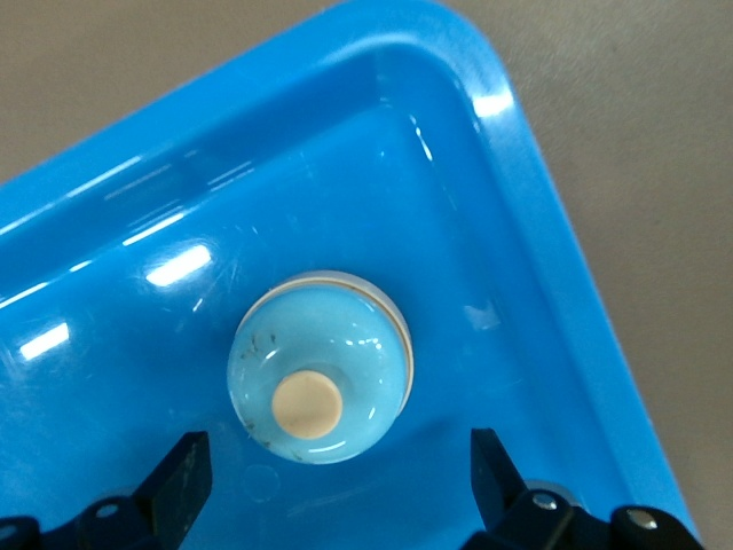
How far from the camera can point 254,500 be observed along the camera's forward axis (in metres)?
0.177

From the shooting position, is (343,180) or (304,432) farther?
(343,180)

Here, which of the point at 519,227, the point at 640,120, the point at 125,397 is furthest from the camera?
the point at 125,397

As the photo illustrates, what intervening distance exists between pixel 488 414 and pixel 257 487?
0.096 m

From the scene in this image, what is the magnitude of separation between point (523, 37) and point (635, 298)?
100 mm

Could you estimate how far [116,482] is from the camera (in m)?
0.177

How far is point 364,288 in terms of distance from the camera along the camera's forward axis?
0.151m

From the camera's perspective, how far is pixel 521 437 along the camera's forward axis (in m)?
0.168

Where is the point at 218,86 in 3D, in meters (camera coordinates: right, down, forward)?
(-0.042, -0.053, 0.123)

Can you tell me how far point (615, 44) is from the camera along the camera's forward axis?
0.148 metres

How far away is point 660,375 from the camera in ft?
0.540

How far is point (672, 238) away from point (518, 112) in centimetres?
8.3

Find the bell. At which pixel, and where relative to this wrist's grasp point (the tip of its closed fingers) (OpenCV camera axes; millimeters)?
(318, 374), offset (-4, -32, -36)

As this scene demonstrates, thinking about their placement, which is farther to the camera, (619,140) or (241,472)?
(241,472)

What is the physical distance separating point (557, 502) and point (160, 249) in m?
0.148

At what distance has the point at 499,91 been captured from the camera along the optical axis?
12.0 cm

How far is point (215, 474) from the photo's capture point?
0.576 ft

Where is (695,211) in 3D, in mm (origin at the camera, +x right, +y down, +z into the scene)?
(115, -23, 155)
